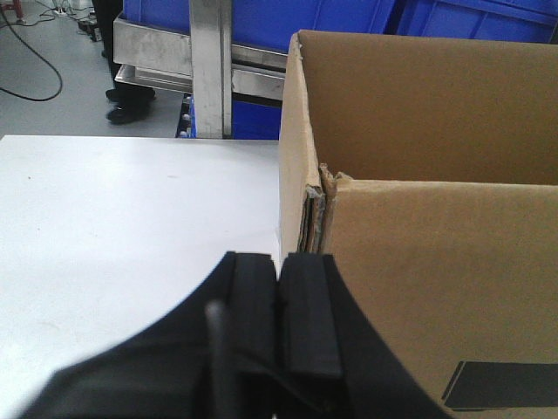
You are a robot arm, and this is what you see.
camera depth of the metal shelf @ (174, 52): 71 cm
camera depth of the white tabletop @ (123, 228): 56 cm
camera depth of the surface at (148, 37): 69 cm
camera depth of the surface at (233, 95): 75 cm
